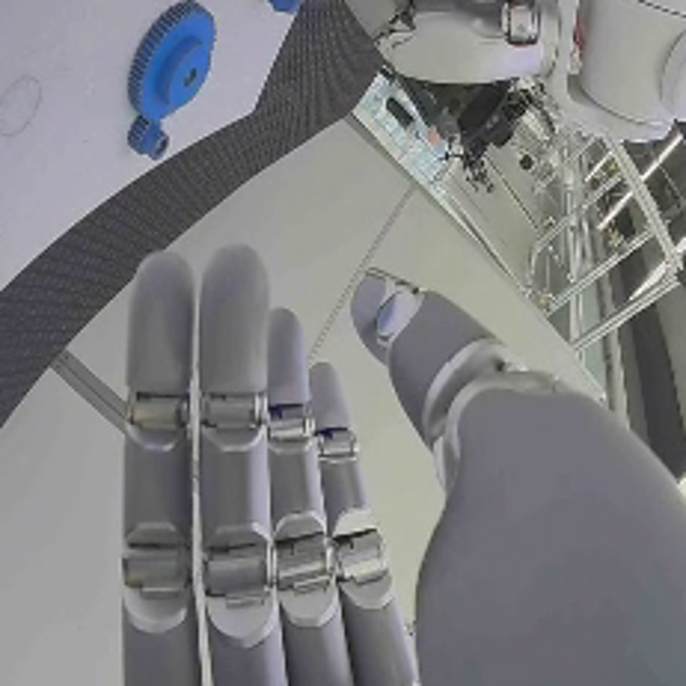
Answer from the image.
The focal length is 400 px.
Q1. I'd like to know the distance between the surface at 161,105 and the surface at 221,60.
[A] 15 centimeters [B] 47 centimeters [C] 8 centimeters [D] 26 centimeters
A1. [C] 8 centimeters

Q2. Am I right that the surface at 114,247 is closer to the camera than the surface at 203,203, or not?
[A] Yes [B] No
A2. [A] Yes

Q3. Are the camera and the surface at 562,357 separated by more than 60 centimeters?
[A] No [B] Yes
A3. [B] Yes

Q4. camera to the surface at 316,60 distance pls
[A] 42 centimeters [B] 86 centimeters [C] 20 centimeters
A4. [A] 42 centimeters

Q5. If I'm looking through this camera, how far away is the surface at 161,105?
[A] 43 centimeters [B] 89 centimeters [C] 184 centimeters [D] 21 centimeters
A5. [D] 21 centimeters

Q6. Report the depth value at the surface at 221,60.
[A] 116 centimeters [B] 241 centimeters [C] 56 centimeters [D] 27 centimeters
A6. [D] 27 centimeters

